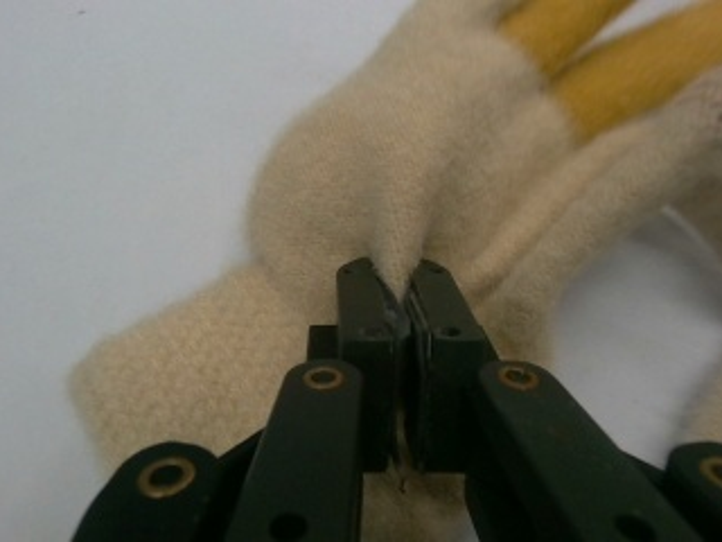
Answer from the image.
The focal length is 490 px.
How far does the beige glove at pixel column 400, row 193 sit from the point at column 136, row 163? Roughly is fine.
10 cm
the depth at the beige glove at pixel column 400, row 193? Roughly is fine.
10 cm
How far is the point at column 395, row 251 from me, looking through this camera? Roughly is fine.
10 cm
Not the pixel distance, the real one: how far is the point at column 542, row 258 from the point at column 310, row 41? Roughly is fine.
12 cm
